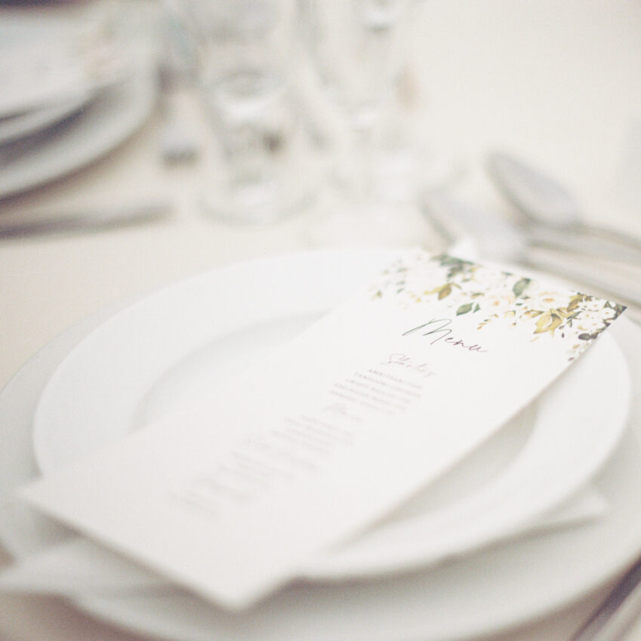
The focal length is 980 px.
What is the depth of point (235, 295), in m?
0.500
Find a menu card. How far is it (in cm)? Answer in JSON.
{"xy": [327, 426], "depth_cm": 39.9}
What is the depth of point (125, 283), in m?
0.589
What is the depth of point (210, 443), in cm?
39.0
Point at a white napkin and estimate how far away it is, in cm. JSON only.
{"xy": [130, 575], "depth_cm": 34.2}
